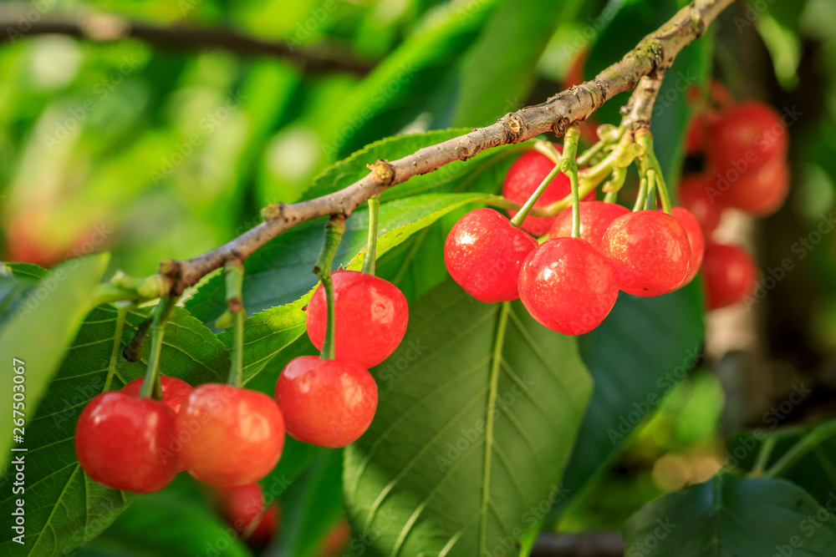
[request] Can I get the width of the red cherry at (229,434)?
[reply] 2.1 centimetres.
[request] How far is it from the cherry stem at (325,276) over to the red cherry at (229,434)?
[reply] 3.7 centimetres.
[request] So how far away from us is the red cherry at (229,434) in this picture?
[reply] 18.8 centimetres.
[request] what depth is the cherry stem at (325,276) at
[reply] 20.4 centimetres.
